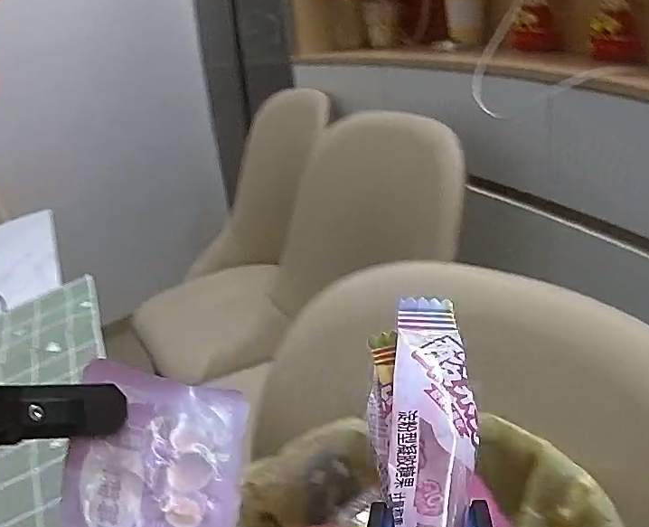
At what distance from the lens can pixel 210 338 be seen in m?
1.196

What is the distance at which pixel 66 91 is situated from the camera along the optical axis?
189.6cm

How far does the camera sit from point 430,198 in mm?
766

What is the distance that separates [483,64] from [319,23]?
26.62 inches

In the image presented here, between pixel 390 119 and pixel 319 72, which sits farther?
pixel 319 72

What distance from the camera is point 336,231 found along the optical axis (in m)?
0.953

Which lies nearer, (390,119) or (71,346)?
(71,346)

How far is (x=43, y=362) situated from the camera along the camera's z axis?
0.578 meters

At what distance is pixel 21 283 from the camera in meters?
0.834

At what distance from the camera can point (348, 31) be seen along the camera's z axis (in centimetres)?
131.2

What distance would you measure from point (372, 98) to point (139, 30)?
1.307 metres

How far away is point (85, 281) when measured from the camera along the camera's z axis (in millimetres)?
758

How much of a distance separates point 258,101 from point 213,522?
5.399 feet

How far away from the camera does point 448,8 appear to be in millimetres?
1131

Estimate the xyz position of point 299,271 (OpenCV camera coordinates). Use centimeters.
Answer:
(-4.6, 1.4, 104.8)

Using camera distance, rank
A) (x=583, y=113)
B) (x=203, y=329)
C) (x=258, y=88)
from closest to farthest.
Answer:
1. (x=583, y=113)
2. (x=203, y=329)
3. (x=258, y=88)

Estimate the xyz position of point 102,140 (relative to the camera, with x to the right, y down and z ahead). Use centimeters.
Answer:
(-86.7, -50.4, 203.0)

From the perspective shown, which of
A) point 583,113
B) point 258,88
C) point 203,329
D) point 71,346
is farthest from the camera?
point 258,88

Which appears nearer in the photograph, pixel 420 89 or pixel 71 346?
pixel 71 346

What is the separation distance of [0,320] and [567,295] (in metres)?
0.735

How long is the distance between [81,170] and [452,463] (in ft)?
7.199

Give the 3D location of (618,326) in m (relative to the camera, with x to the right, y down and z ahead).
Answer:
(0.166, 0.031, 0.285)

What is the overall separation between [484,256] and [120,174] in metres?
1.641
